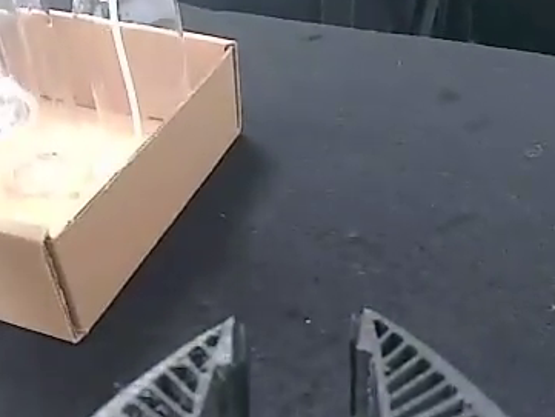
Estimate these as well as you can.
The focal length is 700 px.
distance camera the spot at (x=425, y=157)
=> Depth: 13.0 in.
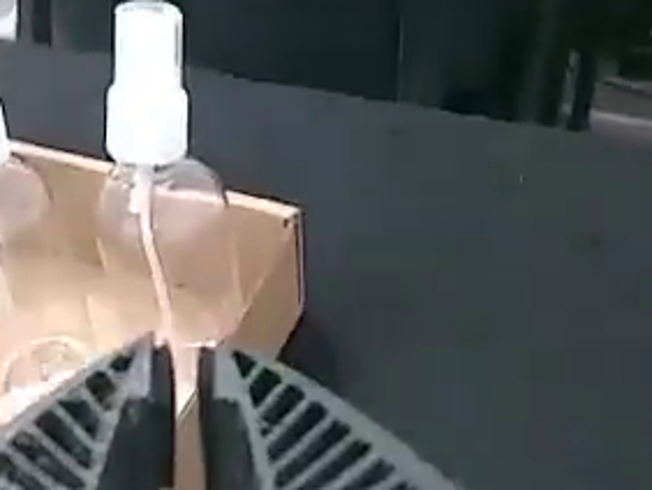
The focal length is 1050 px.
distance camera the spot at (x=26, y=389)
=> Depth: 13.5 in.
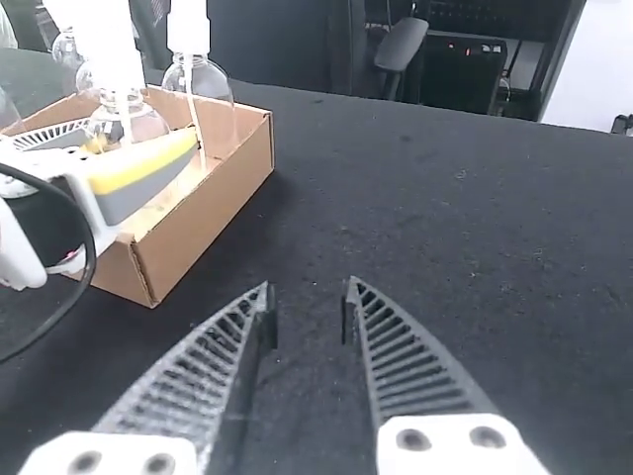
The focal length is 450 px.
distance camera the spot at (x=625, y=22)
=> Depth: 47.3 in.
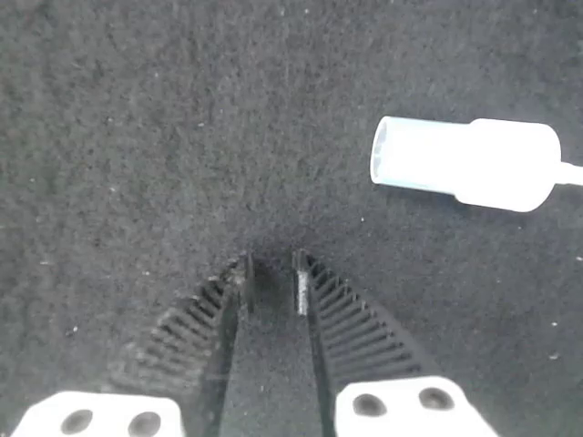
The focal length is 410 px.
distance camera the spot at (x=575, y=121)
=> Depth: 4.7 in.
